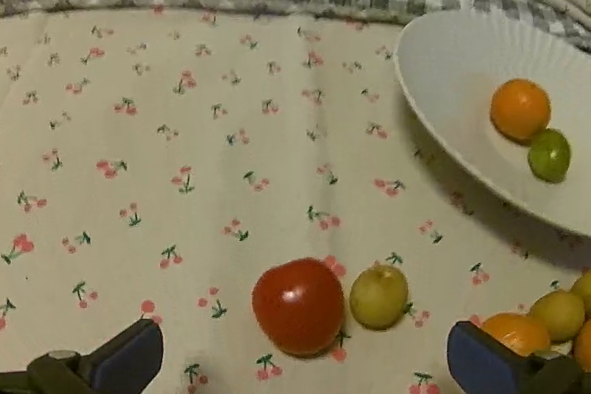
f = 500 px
- I need the width of the red tomato at x=298, y=301.
[1] 0.036 meters
[2] 0.017 meters
- [1]
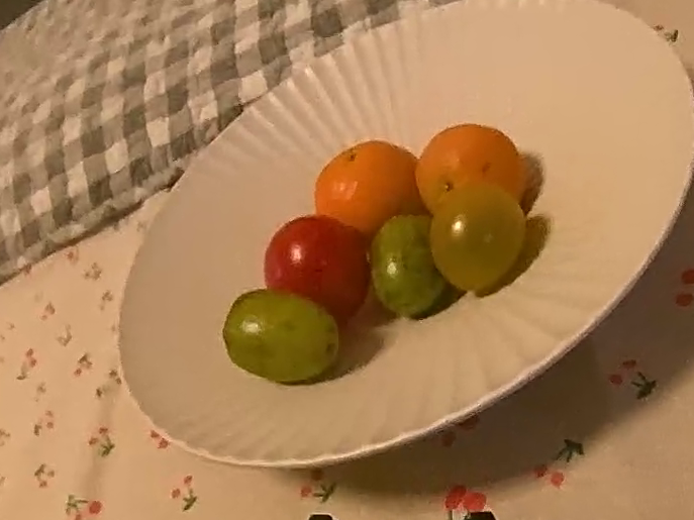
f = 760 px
- I need the width of the green fruit at x=277, y=333.
[1] 0.182 meters
[2] 0.036 meters
[3] 0.106 meters
[4] 0.061 meters
- [2]
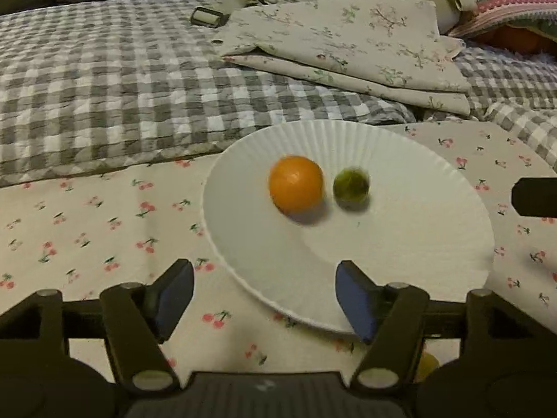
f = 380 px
- I need the width of the green lime.
- 0.030 meters
